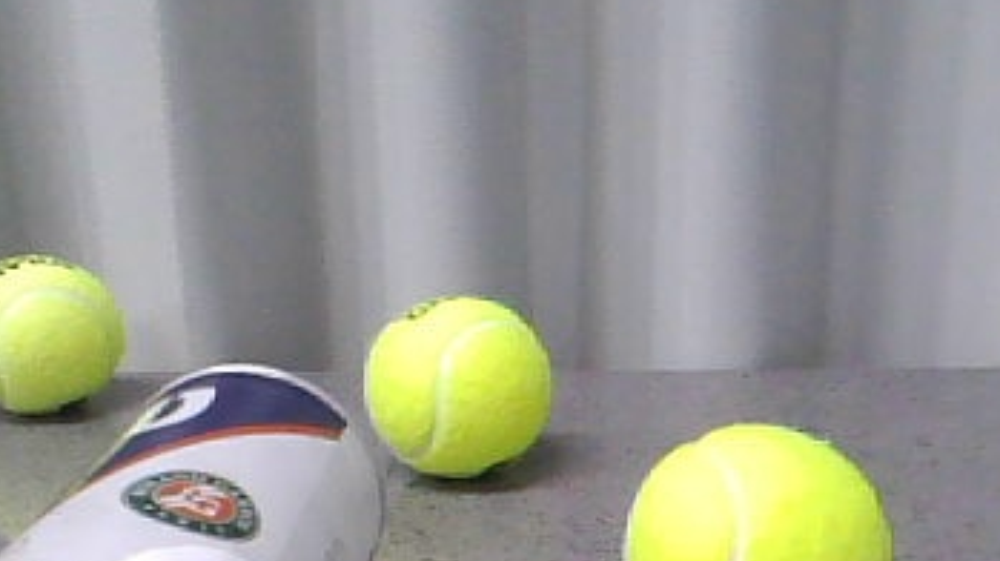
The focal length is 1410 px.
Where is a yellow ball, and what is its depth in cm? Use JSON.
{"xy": [760, 528], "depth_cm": 33.2}
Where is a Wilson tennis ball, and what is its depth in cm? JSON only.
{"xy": [32, 327], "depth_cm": 57.1}
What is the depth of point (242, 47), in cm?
63.8
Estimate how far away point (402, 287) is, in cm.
66.0
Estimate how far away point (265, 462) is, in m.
0.328
